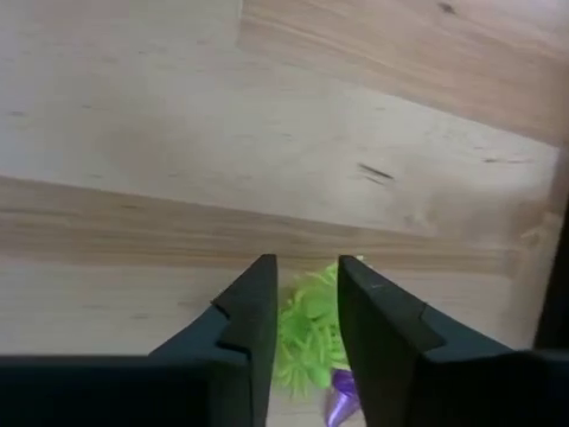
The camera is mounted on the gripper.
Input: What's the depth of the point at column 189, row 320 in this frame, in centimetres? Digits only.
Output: 11.2
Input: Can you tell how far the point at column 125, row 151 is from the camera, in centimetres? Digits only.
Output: 9.9
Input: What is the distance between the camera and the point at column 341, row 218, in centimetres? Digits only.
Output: 12.5
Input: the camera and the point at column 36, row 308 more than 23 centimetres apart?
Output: No.
